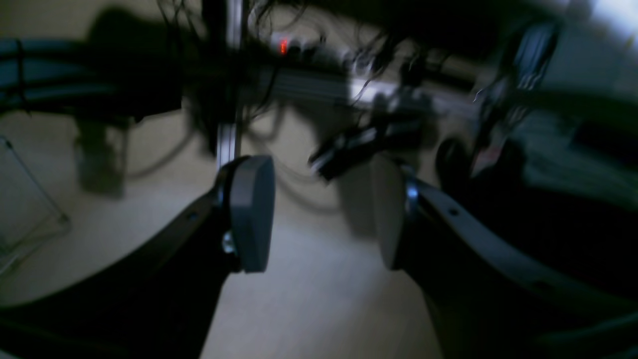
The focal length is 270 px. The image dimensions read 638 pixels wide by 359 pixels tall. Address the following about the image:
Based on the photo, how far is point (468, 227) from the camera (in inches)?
2.73

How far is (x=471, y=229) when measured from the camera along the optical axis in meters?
0.069
